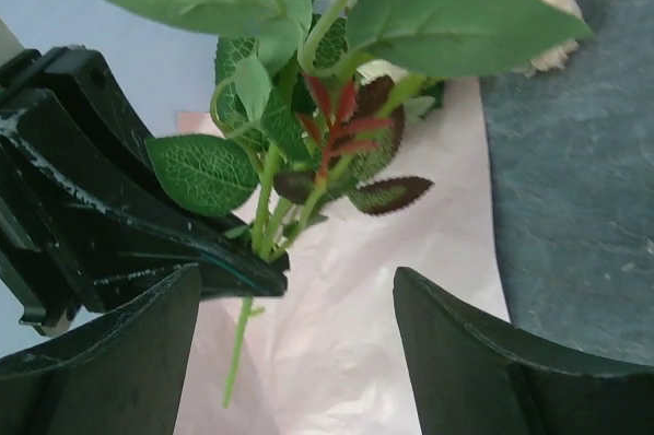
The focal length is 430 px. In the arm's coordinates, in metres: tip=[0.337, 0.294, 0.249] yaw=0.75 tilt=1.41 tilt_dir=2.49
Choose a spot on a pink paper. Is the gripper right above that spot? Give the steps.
Pink paper: pixel (322, 408)
Where the gripper would land: (530, 354)
Offset right in the image ≈ -0.200 m
Offset up in the image ≈ -0.027 m
Image right, in the arm's axes = (cos(yaw), sin(yaw)) = (cos(0.75), sin(0.75)) = (0.732, 0.682)
Image up, in the arm's axes = (-sin(yaw), cos(yaw)) = (-0.682, 0.732)
Move = offset right * image right + offset up * image up = -0.200 * (0.732, 0.682) + (-0.027) * (-0.682, 0.732) = (-0.128, -0.156) m
Goal = tip + move = (0.337, 0.294) + (-0.128, -0.156) = (0.209, 0.138) m
Distance to move = sqrt((-0.128)^2 + (-0.156)^2) = 0.202 m
Lined up (within 0.02 m)? 0.202 >= 0.02, so no
